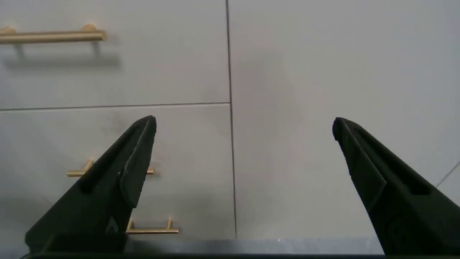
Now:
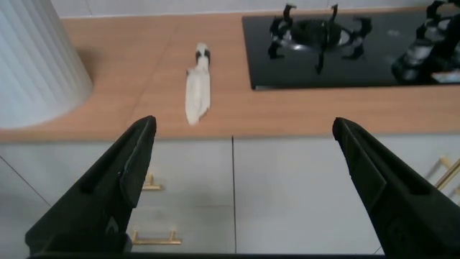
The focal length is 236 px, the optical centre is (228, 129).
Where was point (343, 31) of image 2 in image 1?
out of view
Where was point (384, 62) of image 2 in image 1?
out of view
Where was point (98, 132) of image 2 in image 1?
out of view
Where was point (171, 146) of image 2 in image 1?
out of view
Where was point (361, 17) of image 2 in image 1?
out of view
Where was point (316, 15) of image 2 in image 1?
out of view
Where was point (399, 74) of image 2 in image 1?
out of view
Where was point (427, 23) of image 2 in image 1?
out of view
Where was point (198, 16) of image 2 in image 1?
out of view
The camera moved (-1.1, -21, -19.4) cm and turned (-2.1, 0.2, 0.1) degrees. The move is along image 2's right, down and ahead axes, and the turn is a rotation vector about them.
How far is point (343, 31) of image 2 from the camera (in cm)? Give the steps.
In image 1: out of view, so can't triangulate
Depth by eye: about 60.2 cm
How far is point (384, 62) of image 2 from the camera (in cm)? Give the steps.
In image 1: out of view, so can't triangulate
Depth by eye: about 48.1 cm
